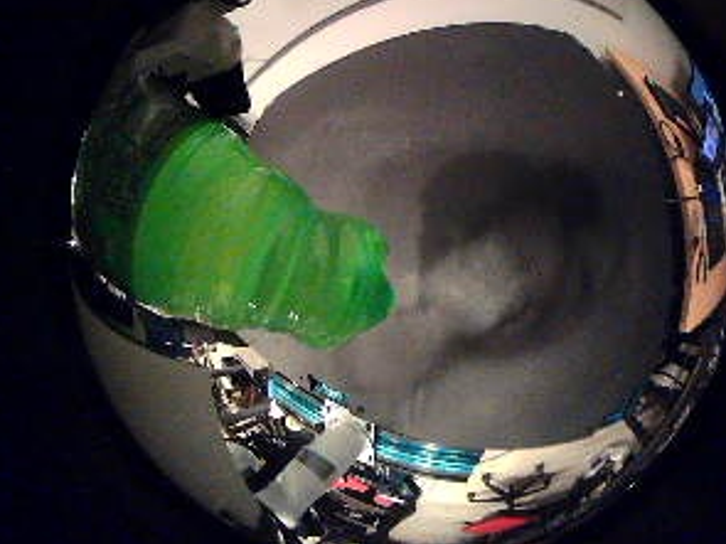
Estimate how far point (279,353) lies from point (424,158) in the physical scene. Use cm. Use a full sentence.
Point (424,158) and point (279,353) sit about 47.6cm from each other.
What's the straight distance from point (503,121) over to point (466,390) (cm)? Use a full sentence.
Point (466,390) lies at a distance from point (503,121) of about 38.0cm.
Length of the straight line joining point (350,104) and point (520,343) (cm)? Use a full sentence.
Between point (350,104) and point (520,343), the distance is 53.5cm.
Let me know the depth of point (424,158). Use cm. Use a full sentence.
The estimated depth of point (424,158) from the camera is 22.8cm.
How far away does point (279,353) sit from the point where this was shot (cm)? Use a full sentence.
Point (279,353) is at a depth of 40.1cm.
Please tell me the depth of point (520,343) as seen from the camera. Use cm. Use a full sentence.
Seen from the camera, point (520,343) lies at a depth of 16.6cm.
